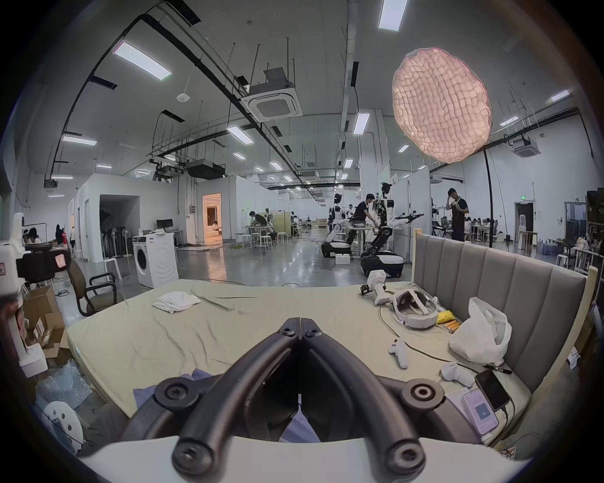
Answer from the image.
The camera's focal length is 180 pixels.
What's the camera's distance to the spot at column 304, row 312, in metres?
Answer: 0.858 metres
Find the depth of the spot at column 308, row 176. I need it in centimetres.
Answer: 831.9 centimetres
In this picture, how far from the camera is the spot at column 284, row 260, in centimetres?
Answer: 427.8 centimetres
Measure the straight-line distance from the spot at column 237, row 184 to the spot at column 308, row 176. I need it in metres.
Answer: 3.375 metres
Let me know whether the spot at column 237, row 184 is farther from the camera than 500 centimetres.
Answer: Yes
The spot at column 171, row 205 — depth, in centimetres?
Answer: 661.1 centimetres
